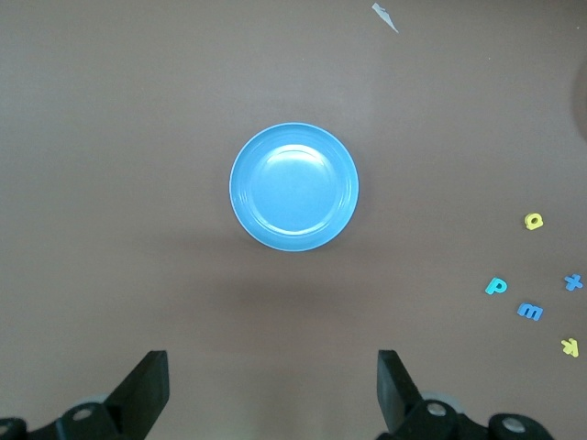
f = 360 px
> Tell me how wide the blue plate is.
Approx. 7.8 inches.
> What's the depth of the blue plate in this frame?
Approx. 22.1 inches.
